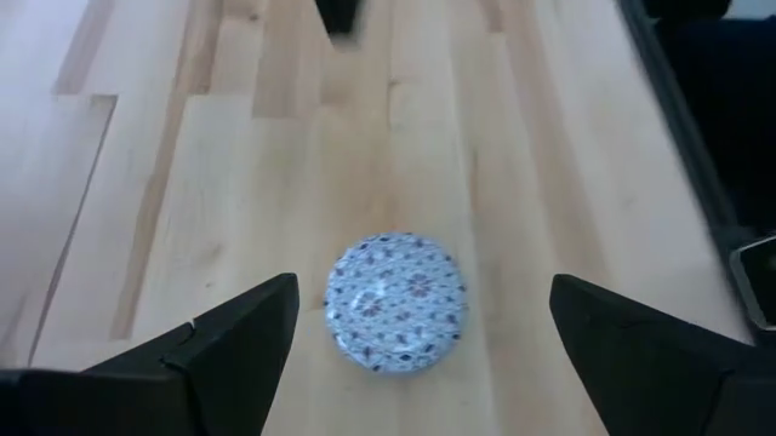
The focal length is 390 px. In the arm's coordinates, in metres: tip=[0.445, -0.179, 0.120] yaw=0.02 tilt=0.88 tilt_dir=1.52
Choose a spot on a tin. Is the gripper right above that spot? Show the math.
Tin: at (394, 300)
Going straight down, the gripper lands at: (405, 338)
Gap right in the image ≈ -0.004 m
Gap up in the image ≈ 0.015 m
Image right, in the arm's axes = (cos(yaw), sin(yaw)) = (cos(0.02), sin(0.02)) = (1.000, 0.020)
Image up, in the arm's axes = (-sin(yaw), cos(yaw)) = (-0.020, 1.000)
Move = gap right · image right + gap up · image up = -0.004 · (1.000, 0.020) + 0.015 · (-0.020, 1.000) = (-0.004, 0.015) m
Target = tip + move = (0.445, -0.179) + (-0.004, 0.015) = (0.441, -0.164) m
Distance to move = √((-0.004)² + 0.015²) = 0.016 m
Lined up (within 0.02 m)? 0.016 < 0.02, so yes
